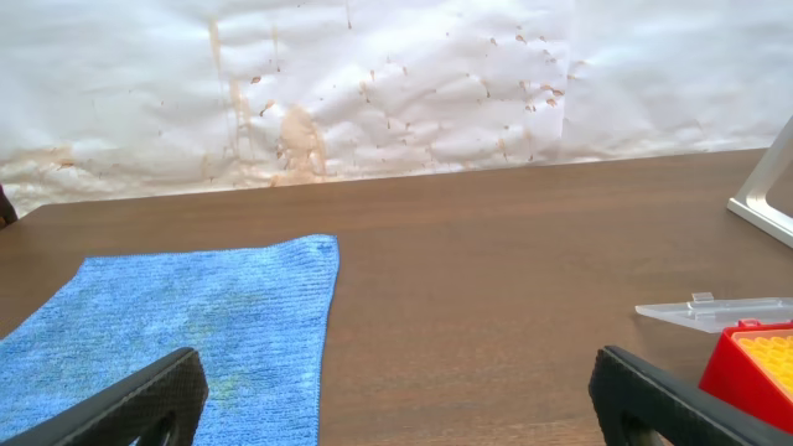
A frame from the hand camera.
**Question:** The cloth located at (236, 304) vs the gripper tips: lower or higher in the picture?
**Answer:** higher

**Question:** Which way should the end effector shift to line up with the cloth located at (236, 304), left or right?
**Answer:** left

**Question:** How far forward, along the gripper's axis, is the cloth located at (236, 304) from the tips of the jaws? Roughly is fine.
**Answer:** approximately 22 cm

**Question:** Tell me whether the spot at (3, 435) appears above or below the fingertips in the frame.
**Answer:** below

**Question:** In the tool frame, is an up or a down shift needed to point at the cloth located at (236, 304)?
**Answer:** down

